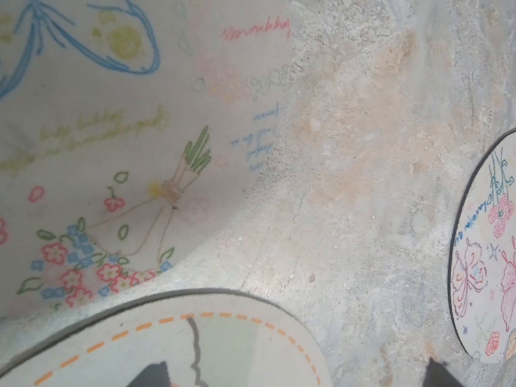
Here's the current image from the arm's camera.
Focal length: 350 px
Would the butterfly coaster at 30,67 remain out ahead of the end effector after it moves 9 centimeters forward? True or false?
false
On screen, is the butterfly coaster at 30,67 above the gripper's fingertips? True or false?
true
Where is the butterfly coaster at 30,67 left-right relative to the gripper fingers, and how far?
left 78 millimeters
